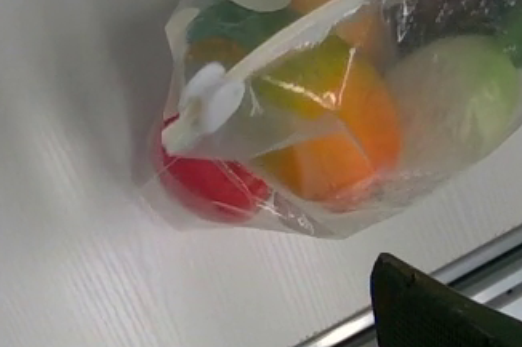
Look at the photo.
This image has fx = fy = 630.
I need to move sideways to line up with the bag at column 391, row 69, and the move is 0.081 m right.
